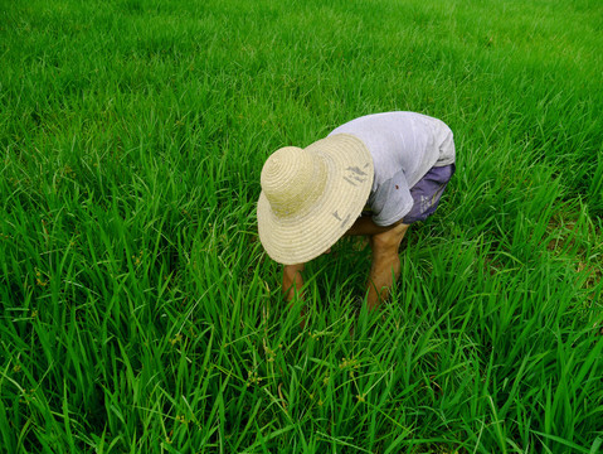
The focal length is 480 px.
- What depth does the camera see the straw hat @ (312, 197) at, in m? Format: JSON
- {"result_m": 1.336}
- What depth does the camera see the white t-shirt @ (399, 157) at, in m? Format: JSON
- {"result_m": 1.594}
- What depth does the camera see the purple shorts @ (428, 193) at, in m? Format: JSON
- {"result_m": 1.754}
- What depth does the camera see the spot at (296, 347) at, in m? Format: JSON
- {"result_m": 1.512}
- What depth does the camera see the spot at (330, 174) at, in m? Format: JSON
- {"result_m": 1.386}
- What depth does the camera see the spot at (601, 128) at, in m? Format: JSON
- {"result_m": 2.421}
